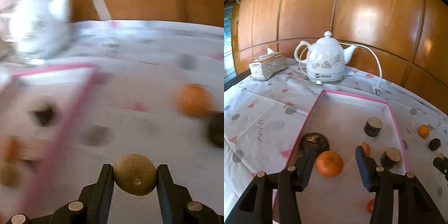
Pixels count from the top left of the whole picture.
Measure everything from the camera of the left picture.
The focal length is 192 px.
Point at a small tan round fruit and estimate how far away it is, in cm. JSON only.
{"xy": [135, 178], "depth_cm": 9.9}
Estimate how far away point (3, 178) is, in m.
0.164
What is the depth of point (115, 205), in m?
0.156
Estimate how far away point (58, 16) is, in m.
0.378
